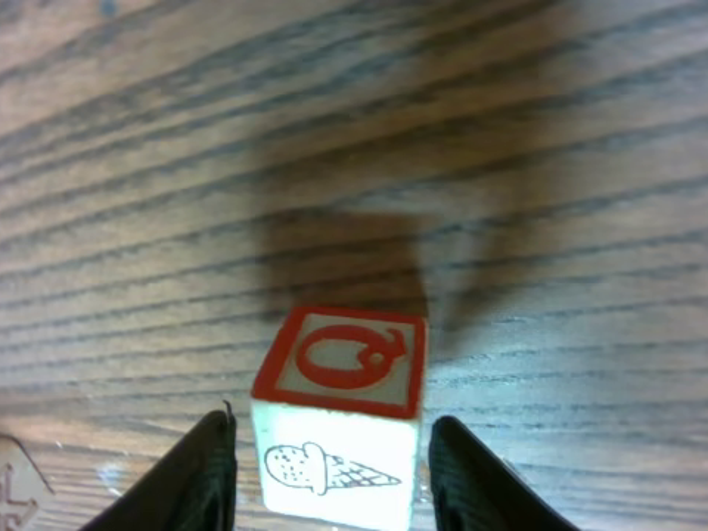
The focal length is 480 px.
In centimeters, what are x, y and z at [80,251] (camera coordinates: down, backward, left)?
(-0.3, -11.1, 6.4)

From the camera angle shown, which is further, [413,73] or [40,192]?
[40,192]

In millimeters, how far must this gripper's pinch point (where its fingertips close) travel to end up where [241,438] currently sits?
50

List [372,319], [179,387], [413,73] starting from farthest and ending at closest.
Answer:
[179,387], [372,319], [413,73]

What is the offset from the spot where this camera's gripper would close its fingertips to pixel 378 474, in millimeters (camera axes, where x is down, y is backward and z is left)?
(1, 13, -6)

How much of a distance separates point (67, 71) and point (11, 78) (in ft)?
0.04

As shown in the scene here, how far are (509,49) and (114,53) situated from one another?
0.07 meters

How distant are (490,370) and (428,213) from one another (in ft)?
0.13

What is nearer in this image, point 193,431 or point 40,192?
point 193,431

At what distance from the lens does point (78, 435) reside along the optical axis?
0.481ft

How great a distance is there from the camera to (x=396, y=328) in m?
0.10

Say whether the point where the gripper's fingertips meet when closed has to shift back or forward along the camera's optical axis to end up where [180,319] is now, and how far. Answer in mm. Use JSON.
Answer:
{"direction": "forward", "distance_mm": 20}

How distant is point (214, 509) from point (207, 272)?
0.05 meters

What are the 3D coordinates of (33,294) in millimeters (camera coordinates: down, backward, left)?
(7, -120, 82)

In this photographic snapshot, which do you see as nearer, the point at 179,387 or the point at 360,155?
the point at 360,155

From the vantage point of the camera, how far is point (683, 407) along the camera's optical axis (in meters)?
0.10

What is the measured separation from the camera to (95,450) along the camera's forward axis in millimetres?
149

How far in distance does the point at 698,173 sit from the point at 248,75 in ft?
0.26

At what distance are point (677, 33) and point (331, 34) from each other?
52 millimetres

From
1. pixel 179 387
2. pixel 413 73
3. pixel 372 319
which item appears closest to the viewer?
pixel 413 73

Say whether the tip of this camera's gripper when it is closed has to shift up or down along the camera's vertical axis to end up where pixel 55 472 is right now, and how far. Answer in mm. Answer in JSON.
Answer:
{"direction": "down", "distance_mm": 36}

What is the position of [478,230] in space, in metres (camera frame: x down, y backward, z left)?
(-0.007, -0.091, -0.023)

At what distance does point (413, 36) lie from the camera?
77 millimetres

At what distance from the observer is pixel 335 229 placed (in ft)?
0.32

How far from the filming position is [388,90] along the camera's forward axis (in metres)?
0.08

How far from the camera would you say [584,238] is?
0.09m

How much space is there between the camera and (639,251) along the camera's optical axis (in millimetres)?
87
